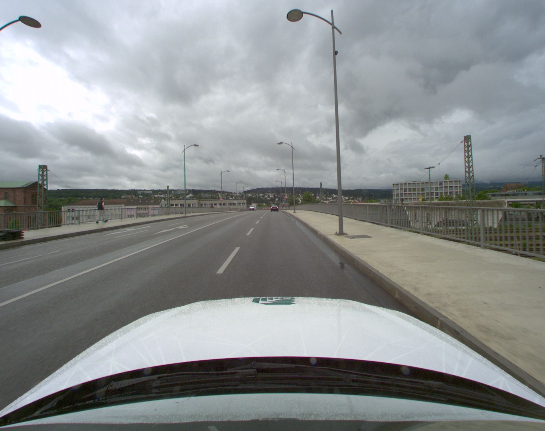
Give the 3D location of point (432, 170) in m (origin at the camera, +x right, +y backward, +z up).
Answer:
(16.89, -27.29, 4.75)

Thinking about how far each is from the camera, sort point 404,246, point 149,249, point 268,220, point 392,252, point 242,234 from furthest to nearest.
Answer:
point 268,220, point 242,234, point 149,249, point 404,246, point 392,252

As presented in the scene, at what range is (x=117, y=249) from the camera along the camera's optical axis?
889cm

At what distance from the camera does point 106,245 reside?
9843 mm

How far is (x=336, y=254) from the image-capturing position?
7746mm

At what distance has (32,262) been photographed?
730cm

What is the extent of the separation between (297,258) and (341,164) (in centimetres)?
444

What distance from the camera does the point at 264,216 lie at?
25.6m

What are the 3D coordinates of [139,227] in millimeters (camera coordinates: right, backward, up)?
(-8492, -16561, -699)

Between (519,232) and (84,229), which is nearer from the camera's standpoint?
(519,232)

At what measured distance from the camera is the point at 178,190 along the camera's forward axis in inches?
1263

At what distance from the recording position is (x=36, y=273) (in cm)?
607

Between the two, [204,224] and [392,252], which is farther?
[204,224]

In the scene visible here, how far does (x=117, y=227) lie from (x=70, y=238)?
13.7 feet

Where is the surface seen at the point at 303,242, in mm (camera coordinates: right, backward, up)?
(1153, -9865, -987)

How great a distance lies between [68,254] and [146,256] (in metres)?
3.02

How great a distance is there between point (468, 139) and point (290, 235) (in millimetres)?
20688

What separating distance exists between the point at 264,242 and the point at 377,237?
4.05 metres

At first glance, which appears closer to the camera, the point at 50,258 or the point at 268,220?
the point at 50,258

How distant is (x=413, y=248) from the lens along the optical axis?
282 inches

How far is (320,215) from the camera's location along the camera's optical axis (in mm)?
21739

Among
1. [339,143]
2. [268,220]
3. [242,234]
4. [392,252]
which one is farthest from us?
[268,220]

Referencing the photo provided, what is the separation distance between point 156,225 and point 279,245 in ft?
37.3
